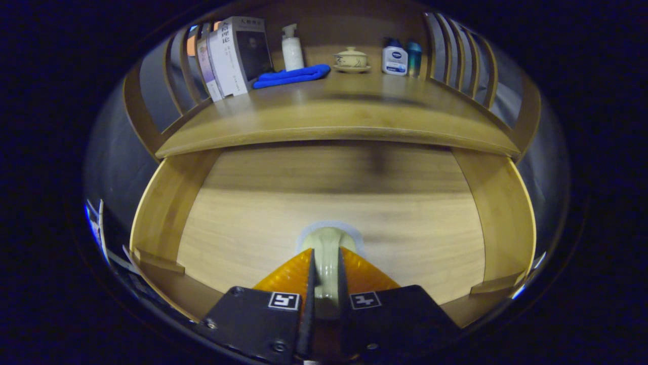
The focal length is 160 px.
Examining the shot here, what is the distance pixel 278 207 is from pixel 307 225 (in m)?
0.051

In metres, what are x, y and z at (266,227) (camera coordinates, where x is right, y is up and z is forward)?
(-0.080, -0.063, 0.194)

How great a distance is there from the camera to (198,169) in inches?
9.22

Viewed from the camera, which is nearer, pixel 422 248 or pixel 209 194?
pixel 422 248

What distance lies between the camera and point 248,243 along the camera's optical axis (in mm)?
179

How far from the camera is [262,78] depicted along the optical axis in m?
0.227

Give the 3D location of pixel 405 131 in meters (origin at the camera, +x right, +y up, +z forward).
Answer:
(0.059, 0.047, 0.109)

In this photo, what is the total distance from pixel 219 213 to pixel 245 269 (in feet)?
0.364

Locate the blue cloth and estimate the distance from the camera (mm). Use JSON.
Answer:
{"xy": [292, 76], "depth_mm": 227}

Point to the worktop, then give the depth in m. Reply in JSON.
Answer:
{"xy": [334, 119], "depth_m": 0.121}

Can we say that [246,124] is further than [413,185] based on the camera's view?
No

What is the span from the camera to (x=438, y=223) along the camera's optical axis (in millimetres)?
175

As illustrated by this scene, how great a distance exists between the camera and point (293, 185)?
0.232m

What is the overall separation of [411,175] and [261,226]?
0.231 metres

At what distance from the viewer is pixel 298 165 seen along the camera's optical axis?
257mm

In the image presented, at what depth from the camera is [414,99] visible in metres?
0.158

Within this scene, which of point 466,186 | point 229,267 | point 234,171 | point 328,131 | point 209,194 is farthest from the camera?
point 234,171

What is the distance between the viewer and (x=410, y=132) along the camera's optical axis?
4.27 inches

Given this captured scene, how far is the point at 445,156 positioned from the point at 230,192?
0.392 m

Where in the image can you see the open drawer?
(167, 203)
